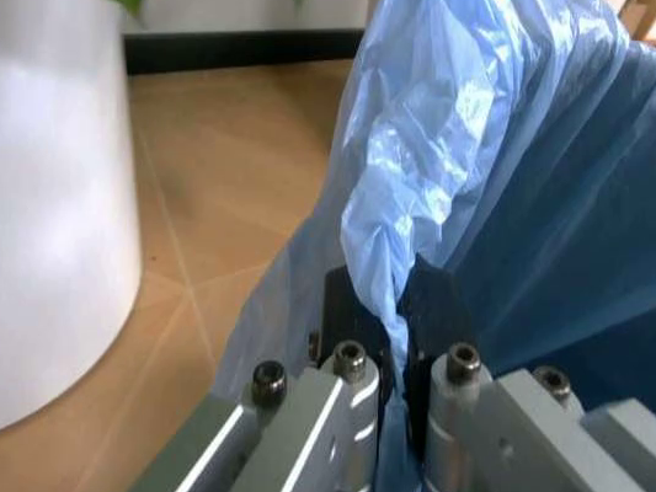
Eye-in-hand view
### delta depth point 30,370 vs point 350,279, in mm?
287 millimeters.

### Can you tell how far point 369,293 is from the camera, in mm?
101 millimeters.

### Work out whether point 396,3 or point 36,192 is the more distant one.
Point 36,192.

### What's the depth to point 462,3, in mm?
125 millimeters.

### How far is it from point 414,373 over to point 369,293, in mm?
18 millimeters.

